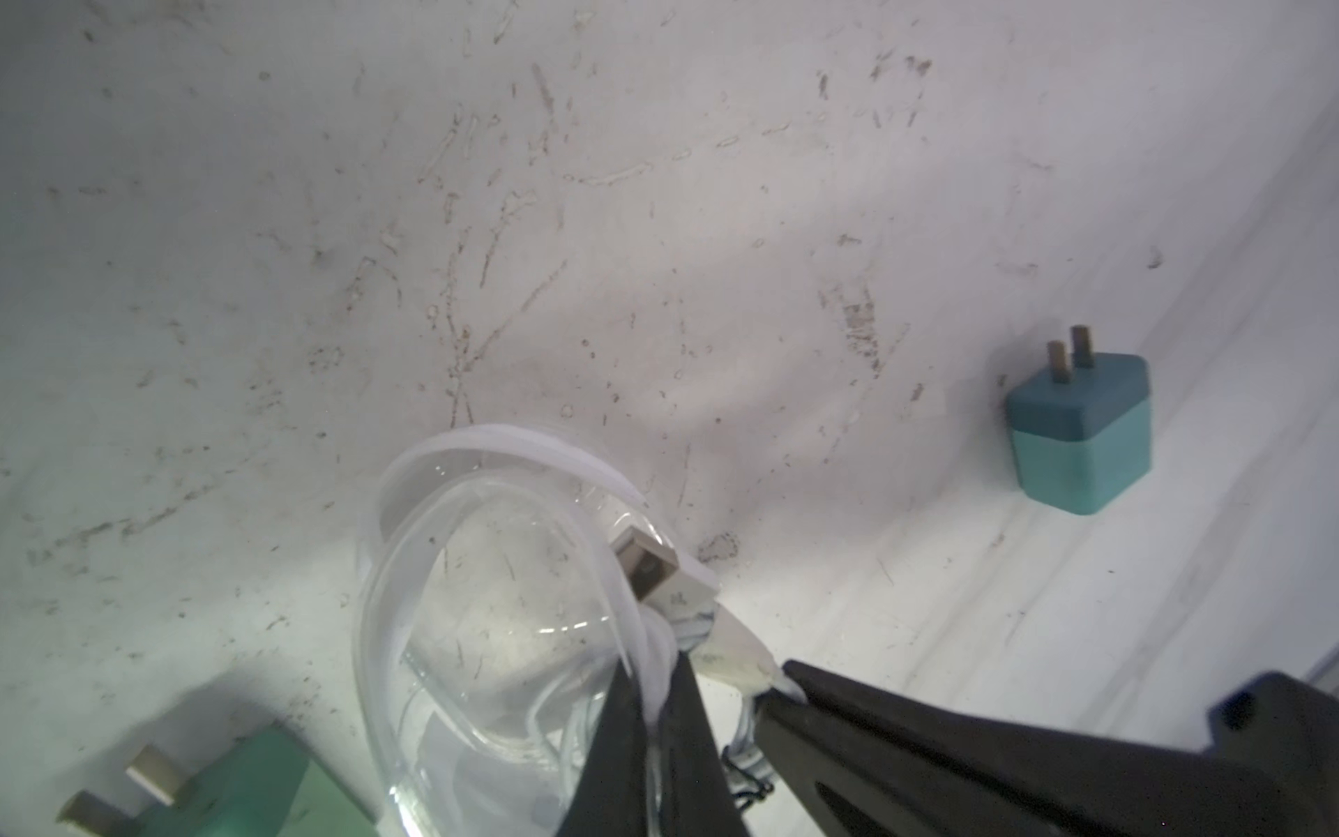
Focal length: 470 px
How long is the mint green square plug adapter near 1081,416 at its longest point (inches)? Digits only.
2.6
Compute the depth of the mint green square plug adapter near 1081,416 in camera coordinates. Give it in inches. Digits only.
6.5
